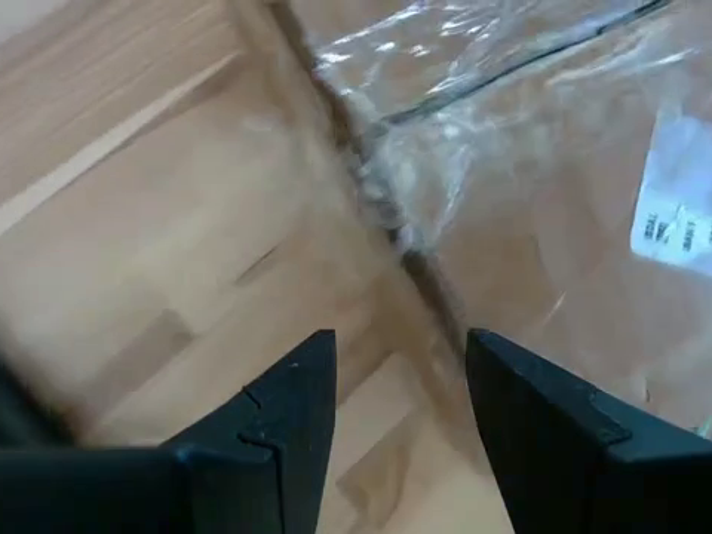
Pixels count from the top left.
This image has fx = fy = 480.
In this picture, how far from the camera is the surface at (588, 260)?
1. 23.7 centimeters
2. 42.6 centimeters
1
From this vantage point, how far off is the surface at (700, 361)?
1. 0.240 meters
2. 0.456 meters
1
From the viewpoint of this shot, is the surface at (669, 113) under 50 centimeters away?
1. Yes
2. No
1
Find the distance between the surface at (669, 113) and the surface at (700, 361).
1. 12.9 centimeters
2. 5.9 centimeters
1
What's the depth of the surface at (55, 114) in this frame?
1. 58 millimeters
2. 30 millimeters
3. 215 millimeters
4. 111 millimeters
3
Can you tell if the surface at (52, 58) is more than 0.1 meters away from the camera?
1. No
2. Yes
2
